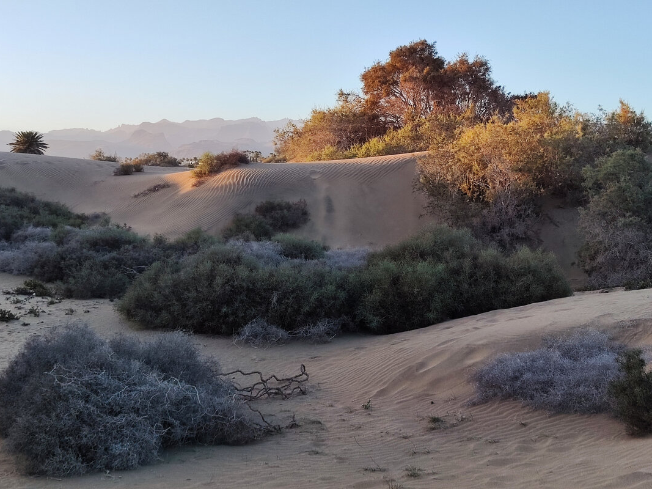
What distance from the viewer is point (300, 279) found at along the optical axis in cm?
1054

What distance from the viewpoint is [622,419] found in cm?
501

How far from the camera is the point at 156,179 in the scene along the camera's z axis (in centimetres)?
2919

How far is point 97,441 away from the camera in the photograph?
15.0 ft

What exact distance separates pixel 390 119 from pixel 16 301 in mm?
31026

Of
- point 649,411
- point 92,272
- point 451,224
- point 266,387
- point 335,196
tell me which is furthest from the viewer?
point 335,196

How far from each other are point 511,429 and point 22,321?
8.96 meters

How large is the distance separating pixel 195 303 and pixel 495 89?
34456mm

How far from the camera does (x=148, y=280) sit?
1154 cm

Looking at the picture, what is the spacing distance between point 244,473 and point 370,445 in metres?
1.33

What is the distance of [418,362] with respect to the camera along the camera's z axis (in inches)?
298

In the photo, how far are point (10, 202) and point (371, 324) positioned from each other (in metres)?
19.3

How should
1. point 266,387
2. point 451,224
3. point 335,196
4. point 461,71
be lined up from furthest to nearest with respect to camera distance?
point 461,71 > point 335,196 > point 451,224 > point 266,387

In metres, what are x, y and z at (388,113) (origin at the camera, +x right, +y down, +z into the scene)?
(4.34, -9.13, 39.11)

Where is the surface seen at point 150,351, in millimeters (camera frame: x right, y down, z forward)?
(-1911, 1169, 6112)

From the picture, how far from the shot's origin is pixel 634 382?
16.6 feet

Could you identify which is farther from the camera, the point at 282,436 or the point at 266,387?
the point at 266,387

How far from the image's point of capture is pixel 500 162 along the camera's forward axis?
792 inches

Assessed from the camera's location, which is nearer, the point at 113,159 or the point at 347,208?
the point at 347,208

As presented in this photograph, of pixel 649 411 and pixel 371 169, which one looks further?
pixel 371 169

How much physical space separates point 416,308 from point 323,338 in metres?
1.82

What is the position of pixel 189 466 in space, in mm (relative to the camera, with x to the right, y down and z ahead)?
(-1138, 1850, 4684)

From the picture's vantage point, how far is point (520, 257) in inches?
456
